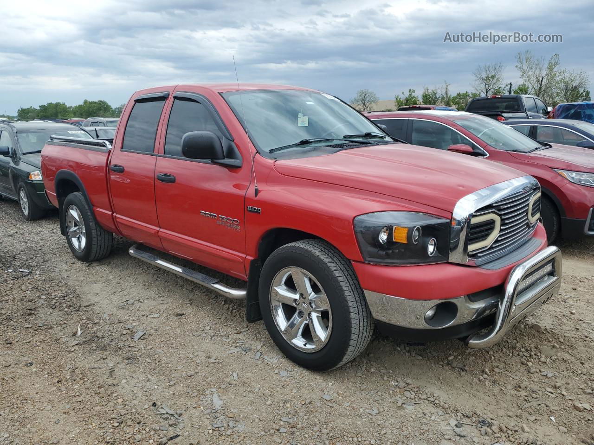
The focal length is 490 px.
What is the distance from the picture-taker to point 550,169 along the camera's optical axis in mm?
5766

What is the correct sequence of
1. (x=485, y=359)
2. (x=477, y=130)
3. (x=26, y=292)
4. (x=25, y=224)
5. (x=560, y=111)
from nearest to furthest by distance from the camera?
1. (x=485, y=359)
2. (x=26, y=292)
3. (x=477, y=130)
4. (x=25, y=224)
5. (x=560, y=111)

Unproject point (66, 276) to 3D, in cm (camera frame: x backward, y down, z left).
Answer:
(-533, 58, 250)

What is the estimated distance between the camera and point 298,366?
3355 mm

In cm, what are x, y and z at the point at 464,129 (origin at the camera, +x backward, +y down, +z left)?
(-652, -123, -222)

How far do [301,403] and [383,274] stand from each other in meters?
0.96

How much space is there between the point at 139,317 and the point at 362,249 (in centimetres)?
236

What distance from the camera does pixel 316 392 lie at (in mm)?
3066

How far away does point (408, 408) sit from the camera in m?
2.92

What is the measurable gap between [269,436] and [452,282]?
131 centimetres

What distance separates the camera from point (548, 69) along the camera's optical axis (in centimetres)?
4403

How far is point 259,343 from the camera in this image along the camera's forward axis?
3703 mm

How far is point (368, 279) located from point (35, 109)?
255 feet

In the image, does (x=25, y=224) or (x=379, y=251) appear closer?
(x=379, y=251)

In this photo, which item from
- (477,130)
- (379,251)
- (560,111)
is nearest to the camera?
(379,251)

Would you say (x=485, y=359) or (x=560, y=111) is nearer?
(x=485, y=359)

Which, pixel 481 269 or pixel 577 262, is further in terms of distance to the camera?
pixel 577 262

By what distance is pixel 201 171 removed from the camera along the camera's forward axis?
3.77m

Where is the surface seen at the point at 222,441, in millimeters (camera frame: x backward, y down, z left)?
(-2666, 1187, 404)

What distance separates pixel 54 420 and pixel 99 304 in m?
1.78

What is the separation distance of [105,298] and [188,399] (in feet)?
6.72

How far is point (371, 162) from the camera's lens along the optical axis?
10.8 feet

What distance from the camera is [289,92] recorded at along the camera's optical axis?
4.23m
